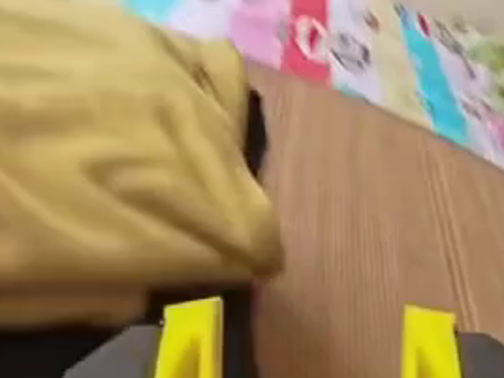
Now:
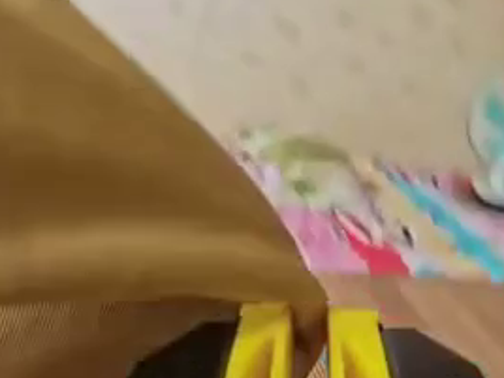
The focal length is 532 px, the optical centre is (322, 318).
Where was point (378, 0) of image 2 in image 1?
out of view
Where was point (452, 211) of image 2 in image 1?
out of view
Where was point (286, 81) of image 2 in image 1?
out of view
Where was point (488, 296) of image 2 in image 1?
out of view
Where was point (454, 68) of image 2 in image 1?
out of view
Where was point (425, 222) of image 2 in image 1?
out of view
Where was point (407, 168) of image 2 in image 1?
out of view
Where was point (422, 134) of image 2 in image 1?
out of view
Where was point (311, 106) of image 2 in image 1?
out of view
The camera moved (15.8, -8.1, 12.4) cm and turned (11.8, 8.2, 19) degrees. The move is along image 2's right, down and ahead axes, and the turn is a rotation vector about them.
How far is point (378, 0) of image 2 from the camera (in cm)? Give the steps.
Match in image 1: out of view, so can't triangulate
Depth by eye ~ 140.2 cm
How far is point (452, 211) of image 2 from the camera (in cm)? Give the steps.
Match in image 1: out of view, so can't triangulate
Depth by eye ~ 145.2 cm
